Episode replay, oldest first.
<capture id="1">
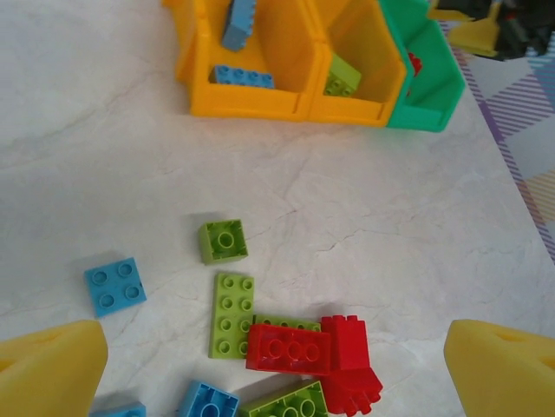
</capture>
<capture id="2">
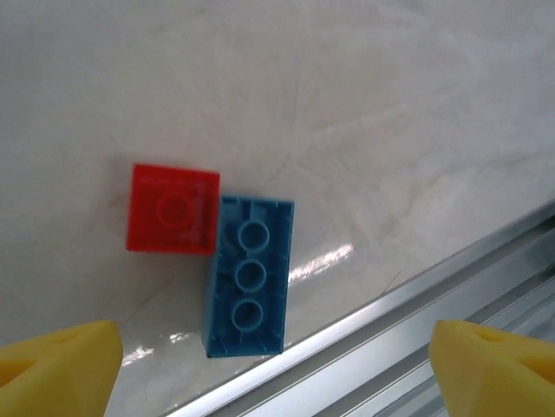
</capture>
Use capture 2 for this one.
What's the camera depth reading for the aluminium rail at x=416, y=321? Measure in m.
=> 0.190
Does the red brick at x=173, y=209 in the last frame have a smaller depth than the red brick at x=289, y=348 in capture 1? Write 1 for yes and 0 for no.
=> 1
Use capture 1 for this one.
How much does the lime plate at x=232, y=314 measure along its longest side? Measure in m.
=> 0.064
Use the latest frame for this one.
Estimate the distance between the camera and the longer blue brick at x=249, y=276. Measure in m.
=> 0.137
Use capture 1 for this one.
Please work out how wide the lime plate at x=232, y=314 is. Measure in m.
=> 0.033
